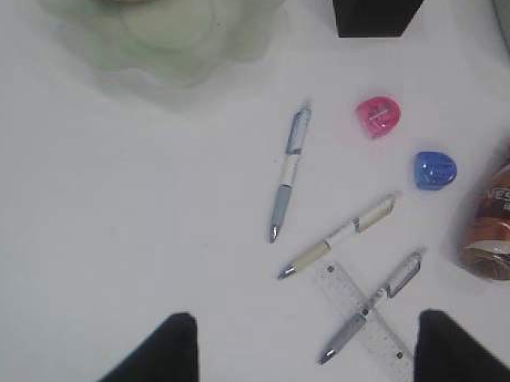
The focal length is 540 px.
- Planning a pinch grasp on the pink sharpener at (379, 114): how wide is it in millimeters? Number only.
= 40
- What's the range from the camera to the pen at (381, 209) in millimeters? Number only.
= 518
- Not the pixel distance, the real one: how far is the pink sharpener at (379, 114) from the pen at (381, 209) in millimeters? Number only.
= 96
